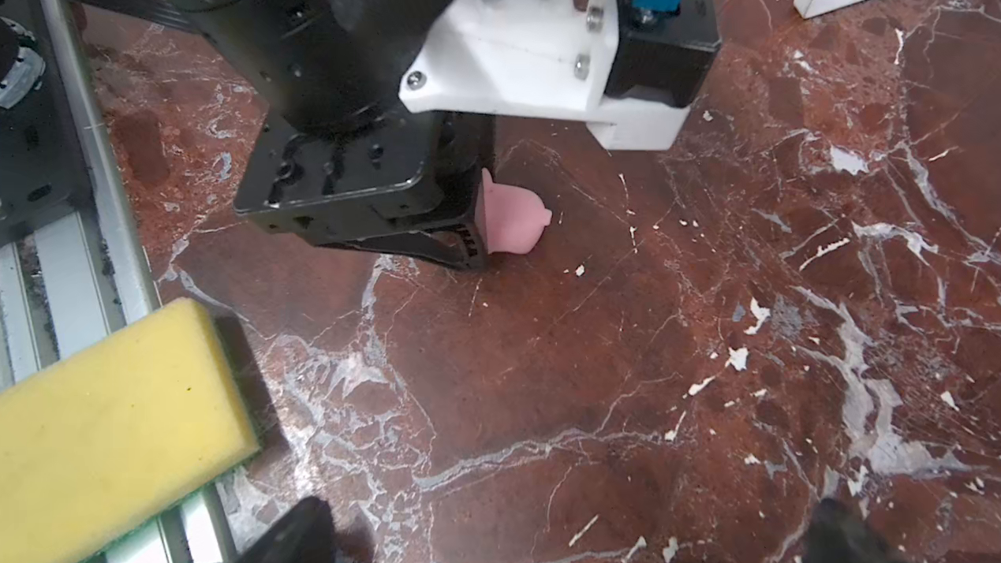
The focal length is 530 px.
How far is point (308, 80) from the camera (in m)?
0.15
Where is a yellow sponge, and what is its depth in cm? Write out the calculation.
Position in the image: (32, 478)
Endpoints: (5, 390), (90, 554)
Apparent size = sqrt((90 - 5)^2 + (554 - 390)^2) = 185 px
Real size ≈ 7.1 cm
Depth = focal length * real size / apparent size = 530 * 7.1 / 185 = 20.3 cm
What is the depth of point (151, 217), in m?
0.27
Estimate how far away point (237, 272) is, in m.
0.26
